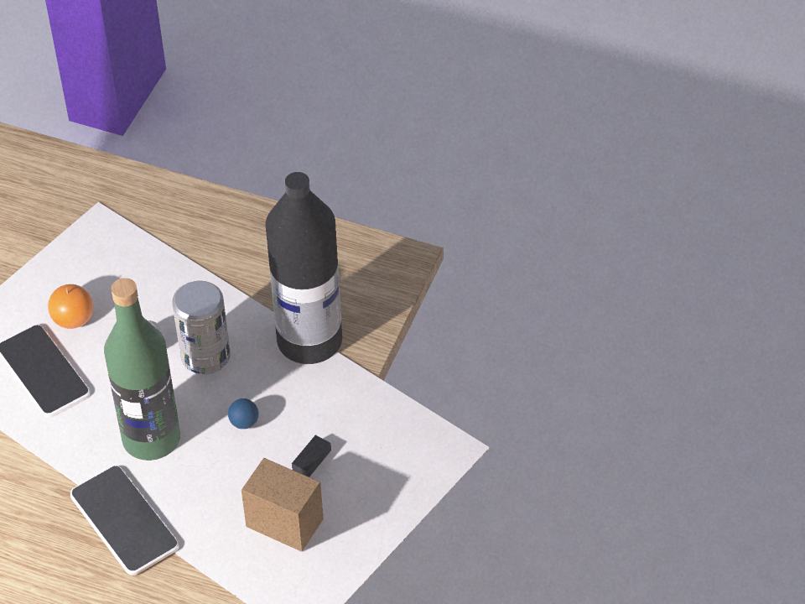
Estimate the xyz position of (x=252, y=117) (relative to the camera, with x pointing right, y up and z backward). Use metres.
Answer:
(-0.293, 0.360, -4.152)

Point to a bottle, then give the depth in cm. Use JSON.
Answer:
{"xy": [140, 379], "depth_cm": 258.5}

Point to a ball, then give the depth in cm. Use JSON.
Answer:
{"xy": [243, 413], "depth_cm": 271.6}

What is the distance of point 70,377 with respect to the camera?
279.2 centimetres

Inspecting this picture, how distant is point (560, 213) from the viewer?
398.2 cm

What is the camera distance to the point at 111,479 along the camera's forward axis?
2.69 meters

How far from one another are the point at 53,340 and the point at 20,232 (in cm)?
21.1

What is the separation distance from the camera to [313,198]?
2.62 metres

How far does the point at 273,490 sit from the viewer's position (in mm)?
2584

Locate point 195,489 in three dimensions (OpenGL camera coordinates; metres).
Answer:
(-0.262, -0.237, -2.687)

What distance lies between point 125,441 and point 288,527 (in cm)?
26.0

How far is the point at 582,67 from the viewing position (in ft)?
13.87

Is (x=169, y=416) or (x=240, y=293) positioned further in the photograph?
(x=240, y=293)

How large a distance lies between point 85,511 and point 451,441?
0.47 meters

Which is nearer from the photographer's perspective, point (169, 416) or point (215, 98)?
point (169, 416)

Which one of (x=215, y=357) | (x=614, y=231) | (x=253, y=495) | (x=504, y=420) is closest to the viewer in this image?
(x=253, y=495)

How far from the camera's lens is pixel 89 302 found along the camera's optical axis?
2831mm

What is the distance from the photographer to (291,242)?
2628 millimetres

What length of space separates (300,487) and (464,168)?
5.148 ft
